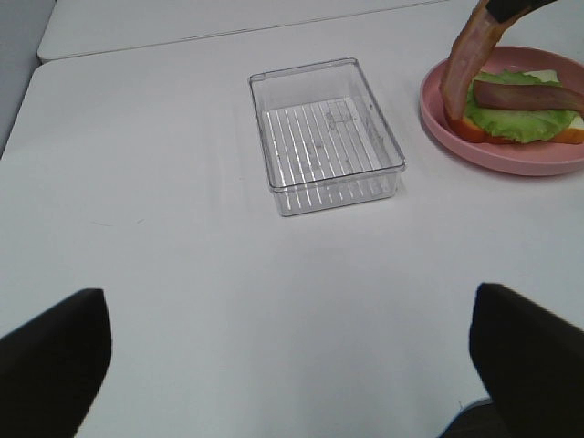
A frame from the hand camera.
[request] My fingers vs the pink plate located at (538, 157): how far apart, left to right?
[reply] The lateral shift required before the jaws line up with the pink plate located at (538, 157) is 26.6 cm right.
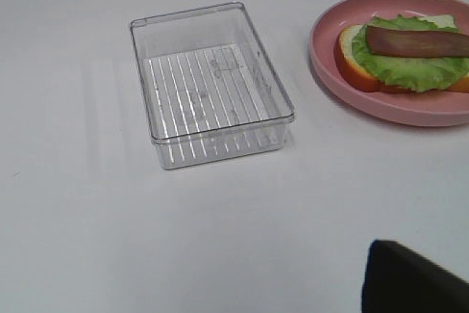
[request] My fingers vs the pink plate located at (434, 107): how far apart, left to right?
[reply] The lateral shift required before the jaws line up with the pink plate located at (434, 107) is 26.6 cm right.
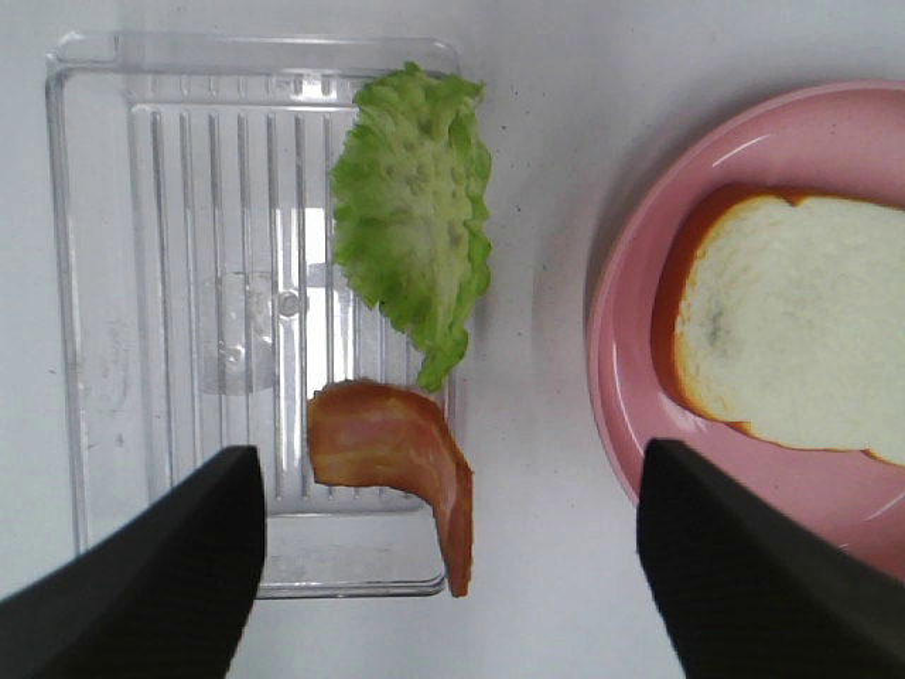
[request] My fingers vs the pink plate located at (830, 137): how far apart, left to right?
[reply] The lateral shift required before the jaws line up with the pink plate located at (830, 137) is 15.5 cm right.
